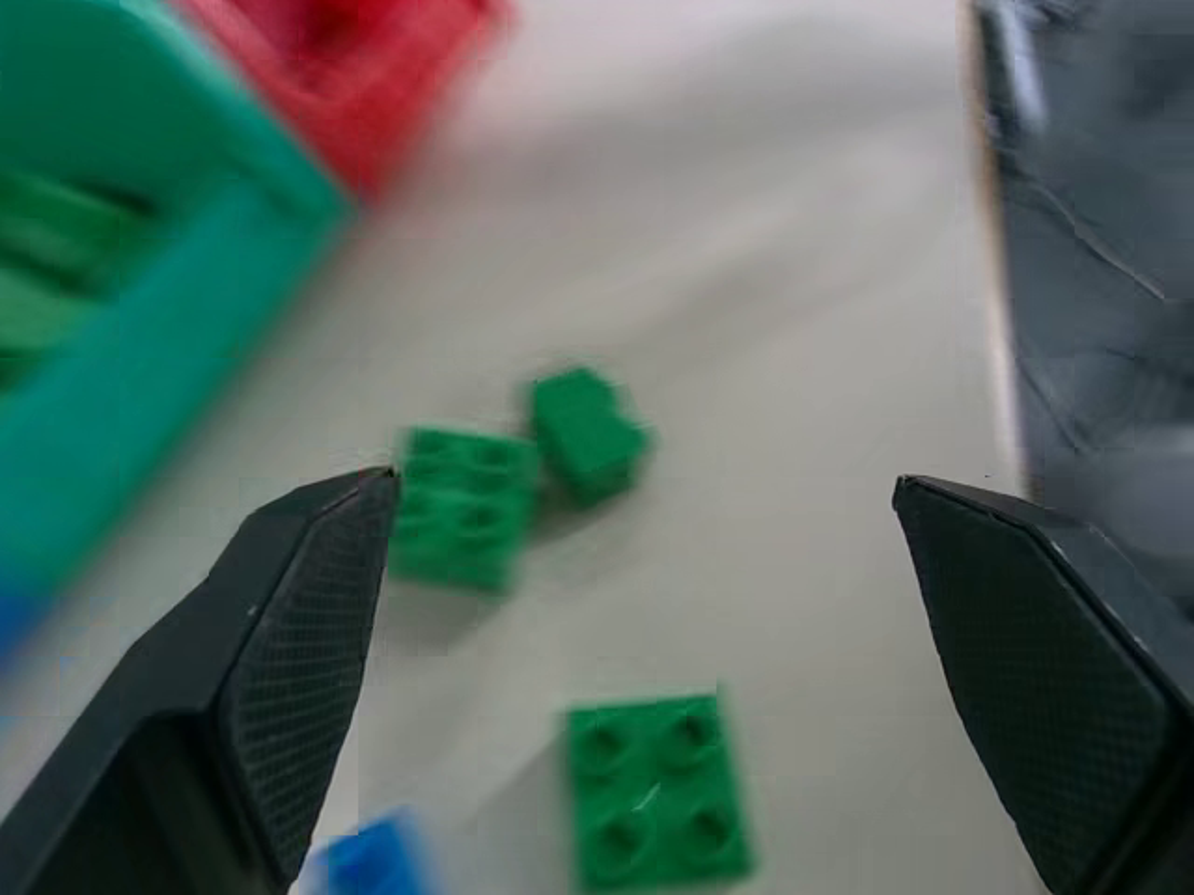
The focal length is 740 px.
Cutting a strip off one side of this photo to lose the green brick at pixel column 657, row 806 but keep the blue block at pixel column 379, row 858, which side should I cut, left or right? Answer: right
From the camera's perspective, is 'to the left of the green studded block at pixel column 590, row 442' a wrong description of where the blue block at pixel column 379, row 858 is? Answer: no
